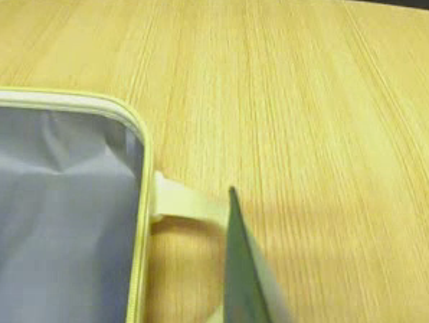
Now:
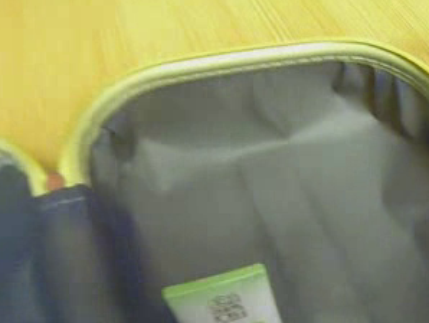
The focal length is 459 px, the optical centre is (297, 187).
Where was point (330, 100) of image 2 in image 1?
[101, 150]
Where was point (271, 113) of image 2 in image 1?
[53, 147]
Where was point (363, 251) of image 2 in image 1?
[48, 268]
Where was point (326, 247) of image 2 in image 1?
[26, 254]
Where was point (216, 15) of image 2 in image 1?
[102, 75]
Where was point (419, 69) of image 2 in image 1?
[149, 126]
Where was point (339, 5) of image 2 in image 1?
[197, 82]
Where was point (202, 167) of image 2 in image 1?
out of view
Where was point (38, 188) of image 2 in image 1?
out of view
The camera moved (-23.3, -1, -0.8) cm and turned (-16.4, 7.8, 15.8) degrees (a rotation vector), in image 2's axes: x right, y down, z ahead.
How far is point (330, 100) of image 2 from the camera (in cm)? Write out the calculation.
In image 1: (101, 150)
Lens distortion: too large to triangulate
Depth ≈ 29.7 cm
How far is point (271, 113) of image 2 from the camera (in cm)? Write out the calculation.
In image 1: (53, 147)
Lens distortion: too large to triangulate
Depth ≈ 28.9 cm
